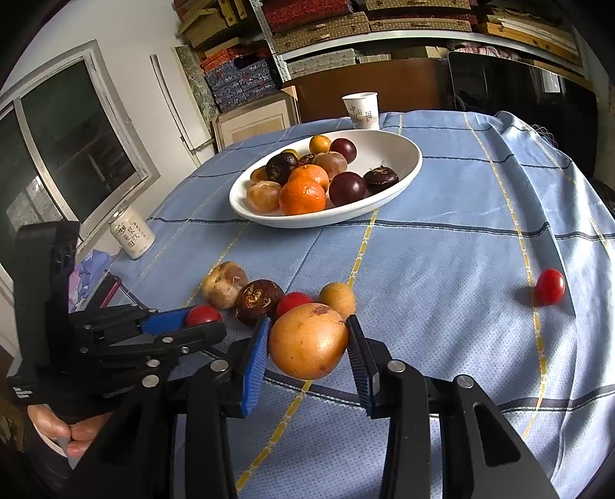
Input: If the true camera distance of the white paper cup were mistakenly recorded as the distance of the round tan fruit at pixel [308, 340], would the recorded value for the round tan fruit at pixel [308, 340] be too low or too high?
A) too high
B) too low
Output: A)
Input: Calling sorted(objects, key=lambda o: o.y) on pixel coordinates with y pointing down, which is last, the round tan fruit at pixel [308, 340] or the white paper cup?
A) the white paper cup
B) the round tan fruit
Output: B)
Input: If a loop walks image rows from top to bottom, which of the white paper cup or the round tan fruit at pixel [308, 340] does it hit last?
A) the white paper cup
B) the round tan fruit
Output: B)
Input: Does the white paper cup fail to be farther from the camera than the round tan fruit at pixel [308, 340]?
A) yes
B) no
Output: B)
